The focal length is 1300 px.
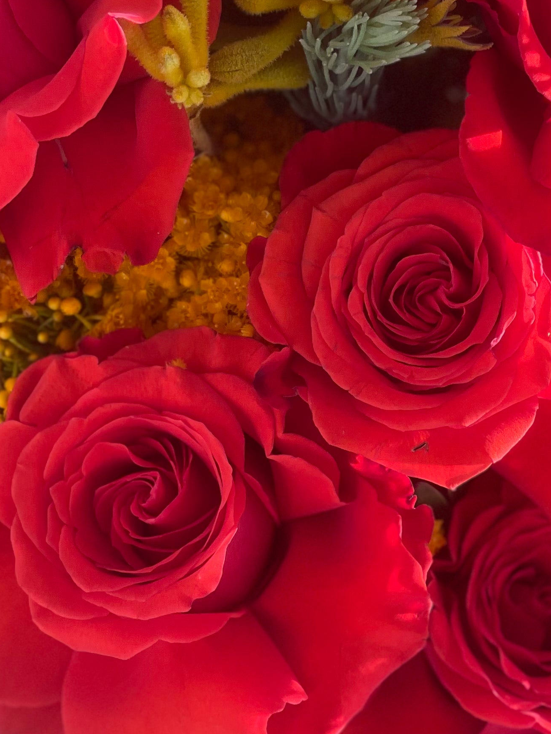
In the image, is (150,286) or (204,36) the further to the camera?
(150,286)

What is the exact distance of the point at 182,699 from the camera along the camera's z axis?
394mm

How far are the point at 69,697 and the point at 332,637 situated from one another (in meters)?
0.08

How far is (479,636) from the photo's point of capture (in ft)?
1.42

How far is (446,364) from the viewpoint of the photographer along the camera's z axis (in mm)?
355

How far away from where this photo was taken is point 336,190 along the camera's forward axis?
1.25 ft

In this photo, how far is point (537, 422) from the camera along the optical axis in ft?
1.31

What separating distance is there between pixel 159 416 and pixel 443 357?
3.5 inches

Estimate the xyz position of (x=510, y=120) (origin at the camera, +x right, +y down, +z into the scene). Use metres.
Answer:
(0.07, -0.07, 0.37)

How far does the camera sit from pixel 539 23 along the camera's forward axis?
367 mm

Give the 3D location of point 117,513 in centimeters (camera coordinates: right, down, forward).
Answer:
(-4, 4, 39)

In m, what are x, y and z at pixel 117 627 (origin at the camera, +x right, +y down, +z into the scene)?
(-0.04, 0.07, 0.38)

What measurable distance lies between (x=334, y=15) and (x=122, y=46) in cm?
6

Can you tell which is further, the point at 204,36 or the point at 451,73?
the point at 451,73

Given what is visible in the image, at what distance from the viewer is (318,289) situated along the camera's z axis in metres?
0.37

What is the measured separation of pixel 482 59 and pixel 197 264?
11 cm

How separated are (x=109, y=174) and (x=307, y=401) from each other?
3.4 inches

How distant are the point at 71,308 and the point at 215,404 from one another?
0.06 metres

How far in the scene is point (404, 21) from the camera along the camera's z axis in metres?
0.36

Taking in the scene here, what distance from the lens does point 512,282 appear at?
357 millimetres

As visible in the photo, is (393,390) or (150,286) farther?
(150,286)
